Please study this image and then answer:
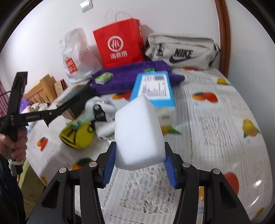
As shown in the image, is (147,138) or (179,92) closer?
(147,138)

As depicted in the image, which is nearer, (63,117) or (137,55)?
(63,117)

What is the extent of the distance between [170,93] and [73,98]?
10.76 inches

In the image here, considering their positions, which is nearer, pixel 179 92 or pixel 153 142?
pixel 153 142

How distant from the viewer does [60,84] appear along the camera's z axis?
0.76 meters

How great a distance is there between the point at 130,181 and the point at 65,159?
169 millimetres

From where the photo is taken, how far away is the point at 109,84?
33.4cm

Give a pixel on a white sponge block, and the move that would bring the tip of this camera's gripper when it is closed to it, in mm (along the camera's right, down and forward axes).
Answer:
(138, 132), offset (-2, -21, -24)

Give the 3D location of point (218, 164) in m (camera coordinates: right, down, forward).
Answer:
(0.136, 0.081, 0.132)

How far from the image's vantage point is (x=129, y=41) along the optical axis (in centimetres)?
41.1

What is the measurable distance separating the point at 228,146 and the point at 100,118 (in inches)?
11.21

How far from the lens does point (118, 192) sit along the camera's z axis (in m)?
0.14

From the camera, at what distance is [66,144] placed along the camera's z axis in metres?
0.21

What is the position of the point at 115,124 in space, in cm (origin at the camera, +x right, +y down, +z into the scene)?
(-3.0, 0.9, 13.2)

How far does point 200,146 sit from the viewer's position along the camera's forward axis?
0.17 m

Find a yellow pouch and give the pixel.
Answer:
(77, 135)

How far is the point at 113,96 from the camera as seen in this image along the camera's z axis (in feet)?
1.12

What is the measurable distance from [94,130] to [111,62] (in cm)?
43.9

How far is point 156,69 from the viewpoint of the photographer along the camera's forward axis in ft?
1.35
